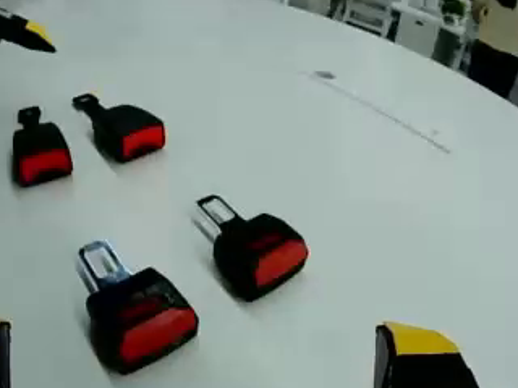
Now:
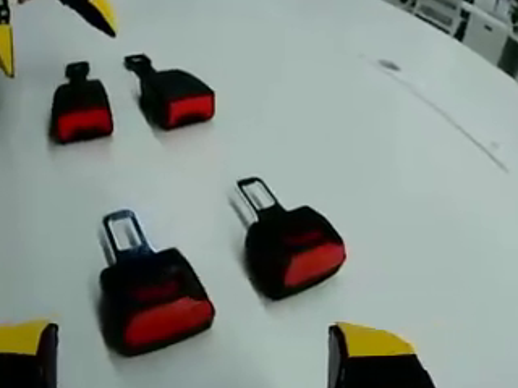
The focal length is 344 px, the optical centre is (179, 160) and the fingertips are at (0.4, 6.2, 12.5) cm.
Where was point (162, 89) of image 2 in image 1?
[113, 125]
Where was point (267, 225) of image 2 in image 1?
[231, 236]
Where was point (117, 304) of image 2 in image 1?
[106, 327]
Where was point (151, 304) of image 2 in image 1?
[138, 321]
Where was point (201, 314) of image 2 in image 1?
[187, 323]
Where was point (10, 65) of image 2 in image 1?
out of view
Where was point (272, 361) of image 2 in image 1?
[259, 357]
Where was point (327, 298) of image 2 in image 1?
[298, 293]
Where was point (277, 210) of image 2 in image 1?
[238, 222]
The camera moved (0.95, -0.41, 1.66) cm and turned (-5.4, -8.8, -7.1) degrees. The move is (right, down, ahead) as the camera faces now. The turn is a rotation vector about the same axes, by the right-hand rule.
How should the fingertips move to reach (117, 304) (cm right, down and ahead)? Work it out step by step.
In image 1: (106, 327)
Lens distortion: too large to triangulate
Depth ≈ 15.7 cm
Right of the camera ≈ -3.1 cm
Down from the camera ≈ 7.1 cm
From the fingertips = (right, down, depth) − fingertips = (-3.1, 7.1, 15.7) − (0.4, 6.2, 12.5) = (-3.5, 0.9, 3.2) cm
Between the fingers? no
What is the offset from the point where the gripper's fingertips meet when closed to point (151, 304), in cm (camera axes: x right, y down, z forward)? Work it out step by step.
In image 1: (138, 321)
Lens distortion: too large to triangulate
Depth ≈ 15.6 cm
Right of the camera ≈ -1.4 cm
Down from the camera ≈ 7.0 cm
From the fingertips = (right, down, depth) − fingertips = (-1.4, 7.0, 15.6) − (0.4, 6.2, 12.5) = (-1.8, 0.8, 3.1) cm
Between the fingers? no
